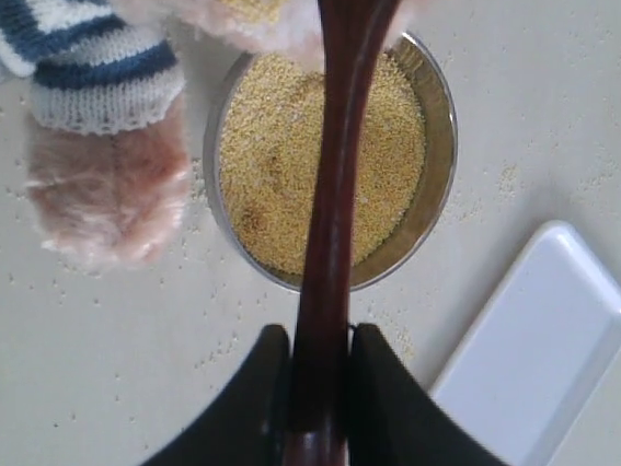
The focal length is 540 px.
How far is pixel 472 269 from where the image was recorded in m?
0.414

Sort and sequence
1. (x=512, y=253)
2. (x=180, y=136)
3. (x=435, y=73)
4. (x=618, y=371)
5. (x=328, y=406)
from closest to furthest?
(x=328, y=406), (x=180, y=136), (x=435, y=73), (x=512, y=253), (x=618, y=371)

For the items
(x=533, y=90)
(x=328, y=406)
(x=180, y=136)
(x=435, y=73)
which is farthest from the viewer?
(x=533, y=90)

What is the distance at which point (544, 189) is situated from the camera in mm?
429

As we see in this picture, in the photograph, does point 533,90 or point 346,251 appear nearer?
point 346,251

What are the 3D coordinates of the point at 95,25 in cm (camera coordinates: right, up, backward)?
(-5.8, 5.6, -14.7)

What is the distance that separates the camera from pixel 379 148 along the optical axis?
0.297m

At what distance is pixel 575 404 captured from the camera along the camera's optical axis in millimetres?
517

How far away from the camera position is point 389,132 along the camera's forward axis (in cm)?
29.3

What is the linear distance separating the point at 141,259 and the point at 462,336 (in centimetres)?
31.7

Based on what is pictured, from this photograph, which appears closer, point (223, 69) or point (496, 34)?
point (223, 69)

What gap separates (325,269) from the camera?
10.6cm

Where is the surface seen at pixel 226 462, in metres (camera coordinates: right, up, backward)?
(-0.010, -0.029, -0.069)

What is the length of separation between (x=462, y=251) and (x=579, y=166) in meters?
0.133

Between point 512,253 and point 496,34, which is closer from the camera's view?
point 496,34

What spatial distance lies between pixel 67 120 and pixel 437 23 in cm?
25.7

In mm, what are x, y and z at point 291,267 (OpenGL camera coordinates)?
(-10, -18, -278)

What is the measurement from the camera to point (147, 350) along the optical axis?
1.001 feet

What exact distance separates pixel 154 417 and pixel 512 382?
1.003ft

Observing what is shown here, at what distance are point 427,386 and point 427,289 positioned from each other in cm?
8.2

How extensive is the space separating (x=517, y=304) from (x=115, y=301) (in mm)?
316

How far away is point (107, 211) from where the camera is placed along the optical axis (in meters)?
0.157

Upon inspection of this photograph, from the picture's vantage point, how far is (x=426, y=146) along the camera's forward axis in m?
0.296
